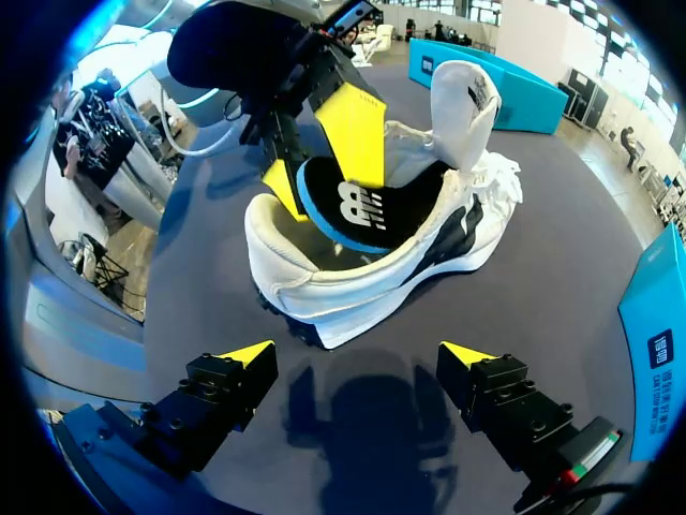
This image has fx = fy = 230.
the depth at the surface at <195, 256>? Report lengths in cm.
Somewhere near 23.3 centimetres.

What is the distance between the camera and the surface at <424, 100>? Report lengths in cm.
Close to 40.3 centimetres.

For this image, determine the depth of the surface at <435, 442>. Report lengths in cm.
That's 13.4 centimetres.

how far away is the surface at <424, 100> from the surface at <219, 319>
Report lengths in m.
I get 0.565 metres.

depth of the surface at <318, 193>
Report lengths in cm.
Close to 8.6 centimetres.

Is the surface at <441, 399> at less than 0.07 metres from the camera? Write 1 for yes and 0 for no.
0

